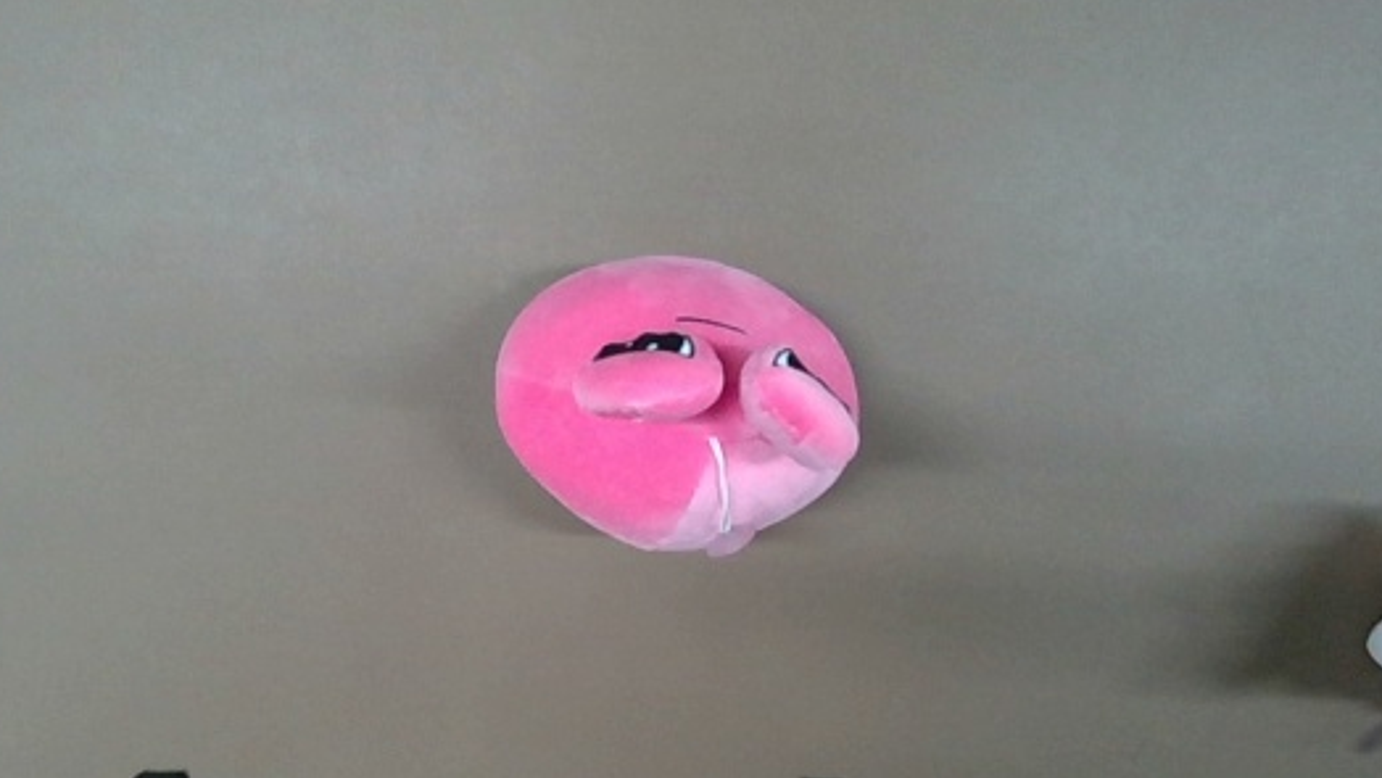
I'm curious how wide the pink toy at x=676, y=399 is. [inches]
About 6.5 in
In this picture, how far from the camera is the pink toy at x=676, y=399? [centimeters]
About 42.6 cm
